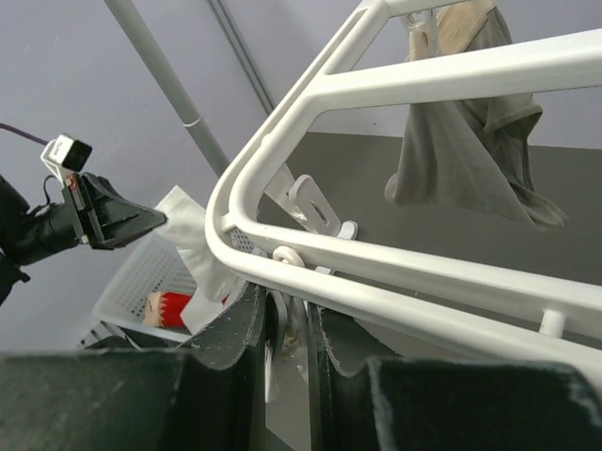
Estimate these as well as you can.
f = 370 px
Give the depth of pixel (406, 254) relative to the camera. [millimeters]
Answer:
around 94 millimeters
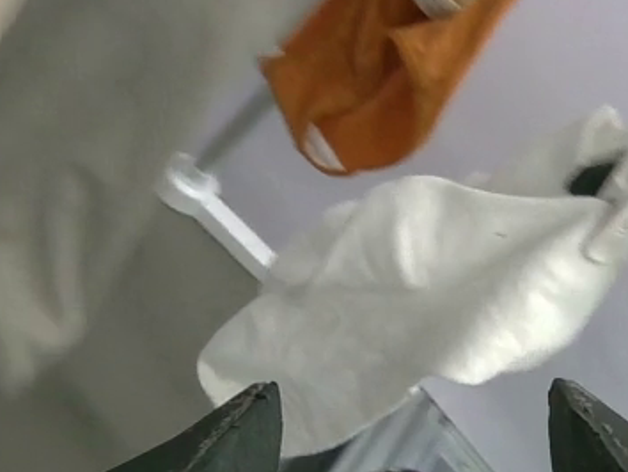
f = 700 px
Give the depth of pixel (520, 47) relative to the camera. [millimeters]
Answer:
around 645 millimeters
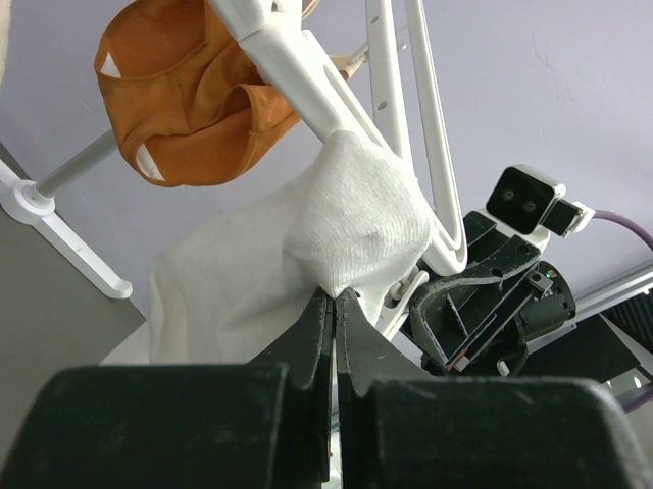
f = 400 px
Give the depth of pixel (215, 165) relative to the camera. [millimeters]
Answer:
around 393 millimeters
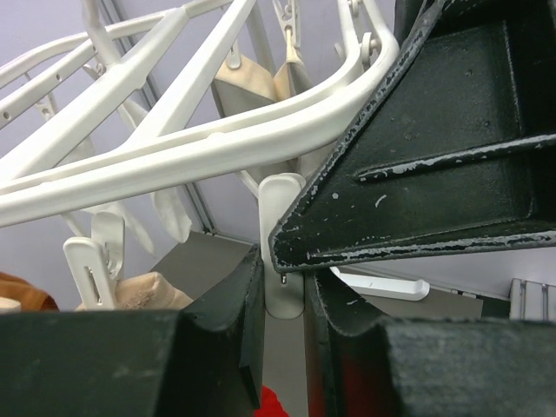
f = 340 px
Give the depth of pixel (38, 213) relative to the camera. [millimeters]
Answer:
around 130 millimeters
